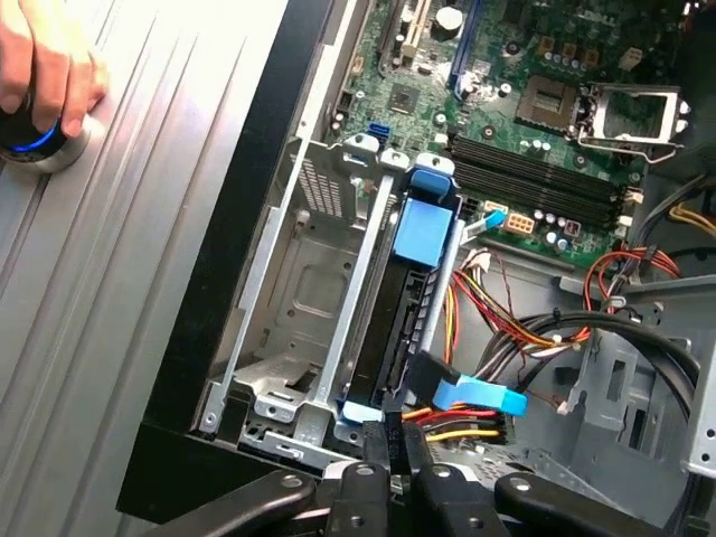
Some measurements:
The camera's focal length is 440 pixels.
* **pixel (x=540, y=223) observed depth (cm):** 33.5
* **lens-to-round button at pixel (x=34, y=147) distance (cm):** 33.5
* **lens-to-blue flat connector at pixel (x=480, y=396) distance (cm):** 17.7
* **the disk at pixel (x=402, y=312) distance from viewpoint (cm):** 19.5
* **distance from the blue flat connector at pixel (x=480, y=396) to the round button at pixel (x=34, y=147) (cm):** 36.6
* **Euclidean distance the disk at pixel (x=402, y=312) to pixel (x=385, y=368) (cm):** 2.5
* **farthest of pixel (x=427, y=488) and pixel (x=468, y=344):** pixel (x=468, y=344)
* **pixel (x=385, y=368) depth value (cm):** 19.2
